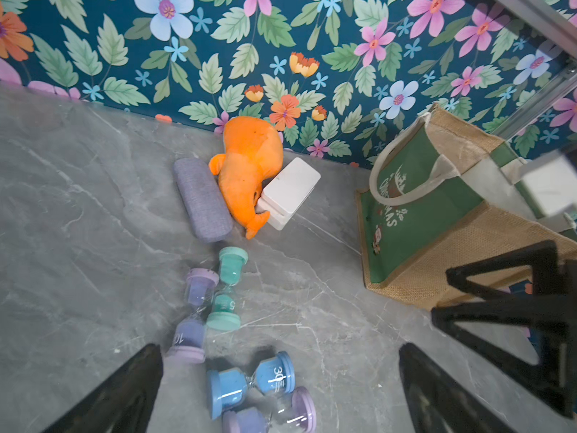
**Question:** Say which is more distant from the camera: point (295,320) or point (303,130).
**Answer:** point (303,130)

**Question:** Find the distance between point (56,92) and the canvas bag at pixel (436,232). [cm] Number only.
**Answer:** 69

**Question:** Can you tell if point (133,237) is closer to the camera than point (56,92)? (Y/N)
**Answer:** Y

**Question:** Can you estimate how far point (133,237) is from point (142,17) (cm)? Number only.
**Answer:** 33

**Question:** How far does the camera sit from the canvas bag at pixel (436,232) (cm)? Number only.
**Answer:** 35

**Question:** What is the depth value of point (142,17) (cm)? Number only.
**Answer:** 38

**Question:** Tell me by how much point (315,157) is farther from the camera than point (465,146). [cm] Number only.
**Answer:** 14

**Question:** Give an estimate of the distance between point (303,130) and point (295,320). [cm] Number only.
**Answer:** 41

